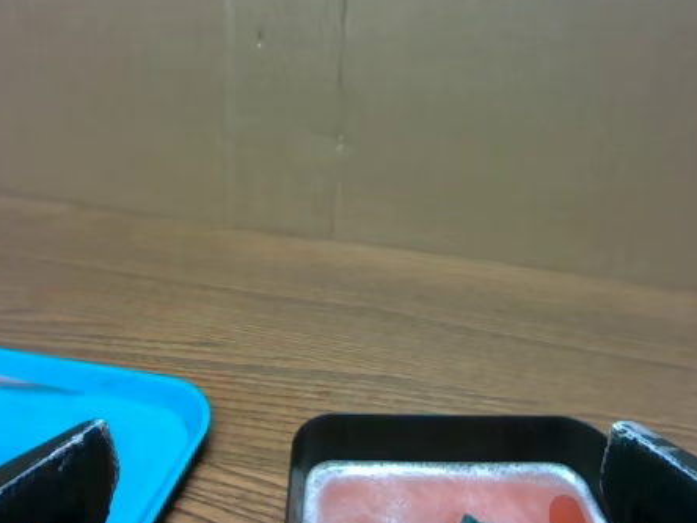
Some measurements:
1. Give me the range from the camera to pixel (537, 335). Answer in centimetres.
47.0 cm.
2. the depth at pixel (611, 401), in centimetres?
38.9 cm.
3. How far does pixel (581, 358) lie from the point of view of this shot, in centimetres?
43.8 cm.
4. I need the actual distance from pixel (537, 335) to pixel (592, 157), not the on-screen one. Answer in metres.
0.217 m.
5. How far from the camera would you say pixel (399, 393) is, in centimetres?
38.6 cm.
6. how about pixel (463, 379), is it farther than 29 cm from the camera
Yes.
